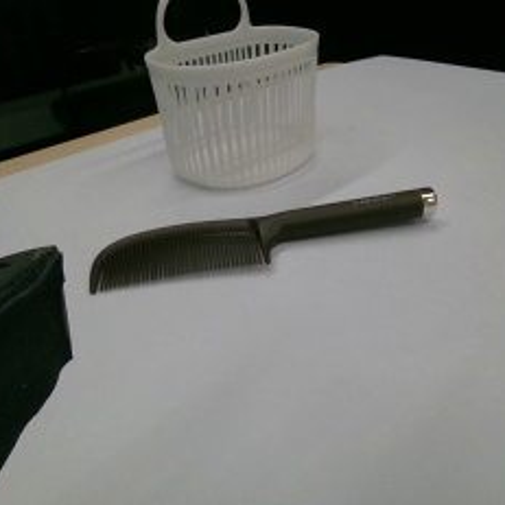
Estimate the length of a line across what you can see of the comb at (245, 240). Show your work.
Actual size: about 21.0 cm
Endpoints: (93, 266), (431, 210)
Size in pixels = sqrt((431 - 93)^2 + (266 - 210)^2) = 343 px
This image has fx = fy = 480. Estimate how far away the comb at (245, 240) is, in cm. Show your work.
Distance from the camera = focal length * actual size / size in pixels = 480 * 21.0 / 343 = 29.4 cm
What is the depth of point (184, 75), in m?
0.310
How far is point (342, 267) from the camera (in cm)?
27.0
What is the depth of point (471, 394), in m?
0.191
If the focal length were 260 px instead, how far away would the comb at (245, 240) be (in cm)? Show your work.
Distance from the camera = focal length * actual size / size in pixels = 260 * 21.0 / 343 = 15.9 cm
